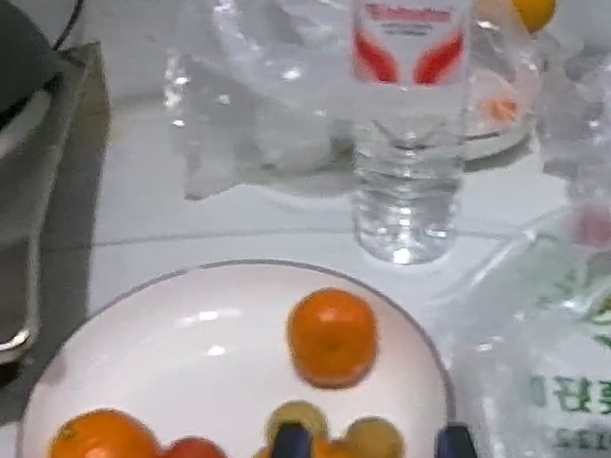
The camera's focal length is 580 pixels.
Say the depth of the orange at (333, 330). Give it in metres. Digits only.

0.237

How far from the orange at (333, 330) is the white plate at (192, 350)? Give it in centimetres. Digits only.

7.9

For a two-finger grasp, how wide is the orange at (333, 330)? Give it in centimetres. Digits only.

3.8

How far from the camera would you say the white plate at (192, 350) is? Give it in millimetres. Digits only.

270

